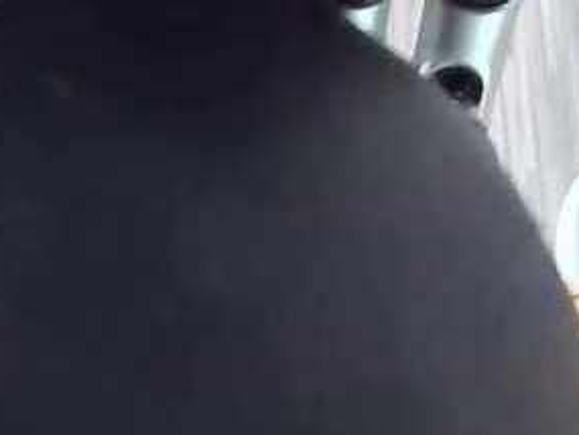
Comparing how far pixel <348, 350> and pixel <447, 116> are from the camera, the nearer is pixel <348, 350>.
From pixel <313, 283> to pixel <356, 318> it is six millimetres.
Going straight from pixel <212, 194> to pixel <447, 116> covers forty millimetres.
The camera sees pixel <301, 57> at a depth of seventy-six millimetres.
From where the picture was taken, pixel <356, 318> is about sixty-nine millimetres away.
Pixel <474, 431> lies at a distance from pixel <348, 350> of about nineteen millimetres.
